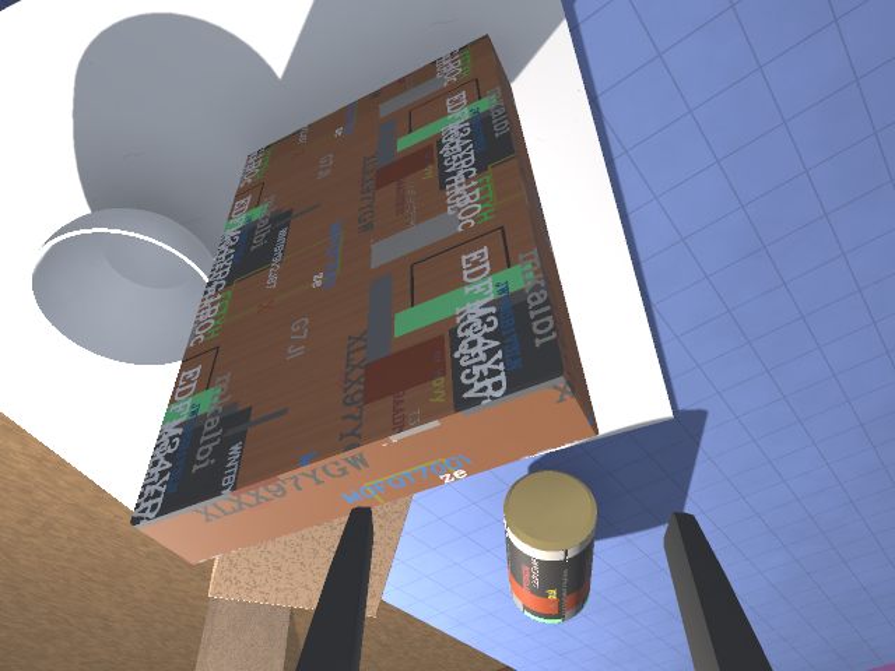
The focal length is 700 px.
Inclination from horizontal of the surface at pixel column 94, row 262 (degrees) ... 45 degrees
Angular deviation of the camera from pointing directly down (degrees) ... 44 degrees
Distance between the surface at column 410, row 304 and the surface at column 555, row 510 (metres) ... 0.336 m
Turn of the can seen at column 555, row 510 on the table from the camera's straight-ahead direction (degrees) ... 3 degrees
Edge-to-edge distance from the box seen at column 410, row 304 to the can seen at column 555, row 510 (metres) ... 0.273 m
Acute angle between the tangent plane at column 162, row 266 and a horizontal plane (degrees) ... 0 degrees
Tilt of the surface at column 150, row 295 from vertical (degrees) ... 46 degrees
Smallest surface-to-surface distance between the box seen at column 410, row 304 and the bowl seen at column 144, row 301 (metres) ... 0.033 m
